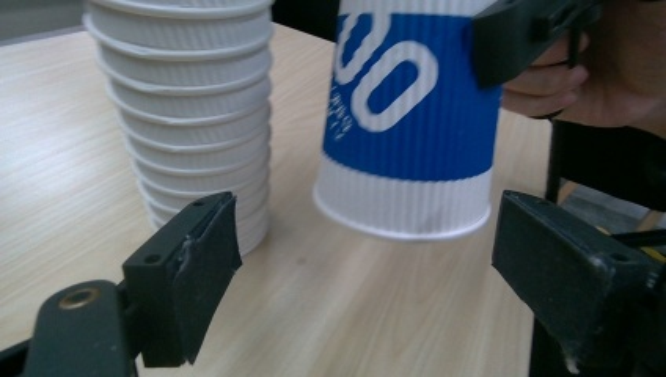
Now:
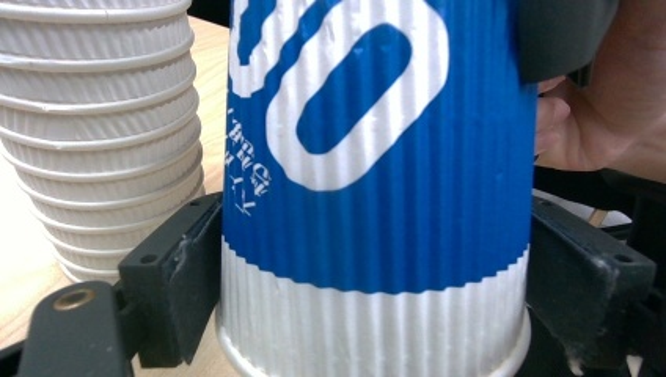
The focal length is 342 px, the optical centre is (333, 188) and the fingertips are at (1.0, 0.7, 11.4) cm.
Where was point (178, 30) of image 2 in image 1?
[261, 24]
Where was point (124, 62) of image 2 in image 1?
[223, 52]
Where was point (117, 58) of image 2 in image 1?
[216, 49]
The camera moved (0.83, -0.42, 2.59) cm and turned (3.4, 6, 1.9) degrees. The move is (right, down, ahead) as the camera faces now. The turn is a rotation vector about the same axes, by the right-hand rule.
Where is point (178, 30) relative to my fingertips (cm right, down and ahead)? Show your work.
Same point in image 1: (261, 24)
Lens distortion: small
Without the rotation = (261, 24) rotated by (-3.4, -6, -1.9) degrees = (220, 47)
Disparity in x = 220 - 178 = 42 px
Pixels from centre = 220 - 333 = -113 px
Depth = (focal length * move right - pixels from centre * move ahead) / disparity = (342 * 0.83 - (-113) * 2.59) / 42 = (283.86 - (-292.67)) / 42 = 576.53 / 42 = 13.7 cm
Right of the camera = (x - centre x) * depth / focal length = (178 - 333) * 13.7 / 342 = -6.2 cm
Down from the camera = (y - centre y) * depth / focal length = (30 - 188) * 13.7 / 342 = -6.3 cm
From the fingertips = (right, down, depth) - fingertips = (-6.2, -6.3, 13.7) - (1.0, 0.7, 11.4) = (-7.2, -7.0, 2.3) cm
Between the fingers? no
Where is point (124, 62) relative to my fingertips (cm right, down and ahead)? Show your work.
Same point in image 1: (223, 52)
Lens distortion: small
Without the rotation = (223, 52) rotated by (-3.4, -6, -1.9) degrees = (181, 74)
Disparity in x = 181 - 124 = 57 px
Pixels from centre = 181 - 333 = -152 px
Depth = (focal length * move right - pixels from centre * move ahead) / disparity = (342 * 0.83 - (-152) * 2.59) / 57 = (283.86 - (-393.68)) / 57 = 677.54 / 57 = 11.9 cm
Right of the camera = (x - centre x) * depth / focal length = (124 - 333) * 11.9 / 342 = -7.3 cm
Down from the camera = (y - centre y) * depth / focal length = (62 - 188) * 11.9 / 342 = -4.4 cm
From the fingertips = (right, down, depth) - fingertips = (-7.3, -4.4, 11.9) - (1.0, 0.7, 11.4) = (-8.3, -5.1, 0.5) cm
Between the fingers? no
